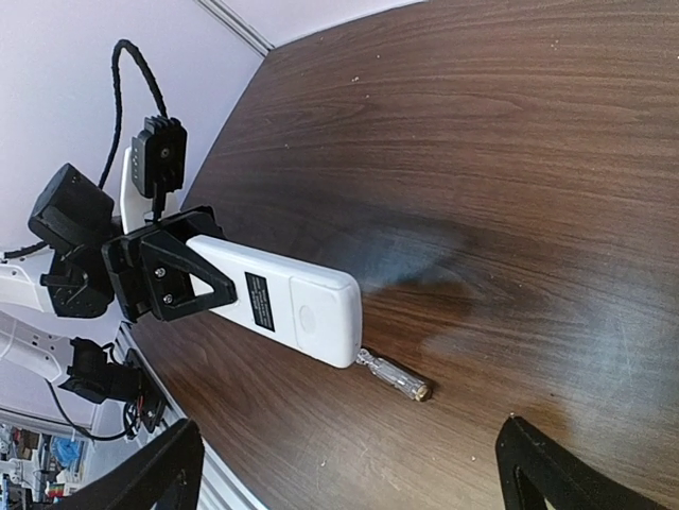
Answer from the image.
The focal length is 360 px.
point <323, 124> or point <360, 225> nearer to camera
Point <360, 225> is closer to the camera.
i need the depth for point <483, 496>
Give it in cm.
Estimated at 20.0 cm.
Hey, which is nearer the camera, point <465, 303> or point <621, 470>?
Point <621, 470>.
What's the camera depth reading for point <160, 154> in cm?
21.3 cm.
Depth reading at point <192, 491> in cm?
Depth: 8.2 cm.
